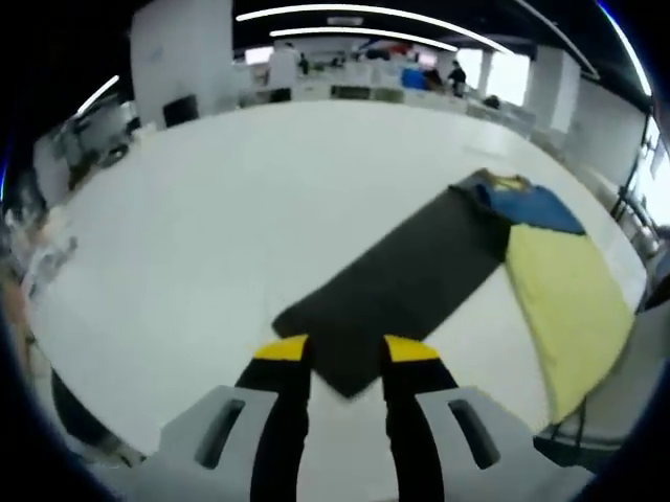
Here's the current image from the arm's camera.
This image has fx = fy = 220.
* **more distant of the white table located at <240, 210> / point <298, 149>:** point <298, 149>
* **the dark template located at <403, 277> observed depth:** 200 mm
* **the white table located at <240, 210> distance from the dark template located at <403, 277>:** 218 mm
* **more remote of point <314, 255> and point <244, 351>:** point <314, 255>
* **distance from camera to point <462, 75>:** 3173 mm
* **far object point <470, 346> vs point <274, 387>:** point <470, 346>
